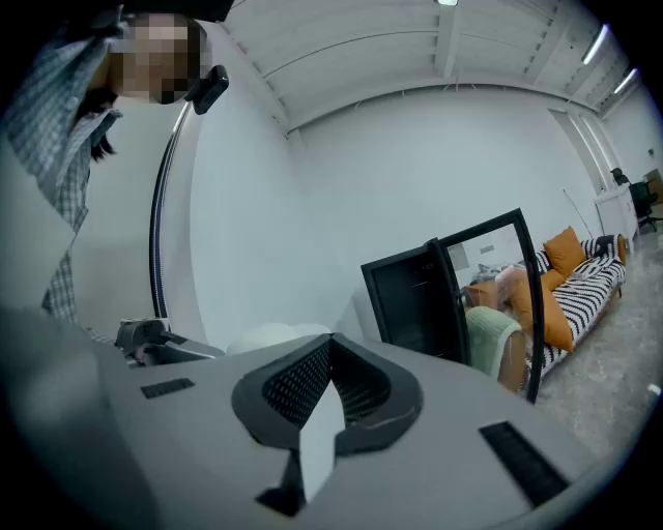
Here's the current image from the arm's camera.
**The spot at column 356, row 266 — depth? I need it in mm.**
The camera is separated from the spot at column 356, row 266 by 1220 mm.

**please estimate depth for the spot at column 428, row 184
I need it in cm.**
The spot at column 428, row 184 has a depth from the camera of 109.2 cm.

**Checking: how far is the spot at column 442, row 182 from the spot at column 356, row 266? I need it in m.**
From the spot at column 442, row 182 to the spot at column 356, row 266 it is 1.015 m.

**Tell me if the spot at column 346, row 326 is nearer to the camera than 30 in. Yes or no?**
no

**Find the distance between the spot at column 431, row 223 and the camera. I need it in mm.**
Looking through the camera, the spot at column 431, row 223 is about 1077 mm away.

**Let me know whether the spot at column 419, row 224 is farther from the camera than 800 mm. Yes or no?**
yes

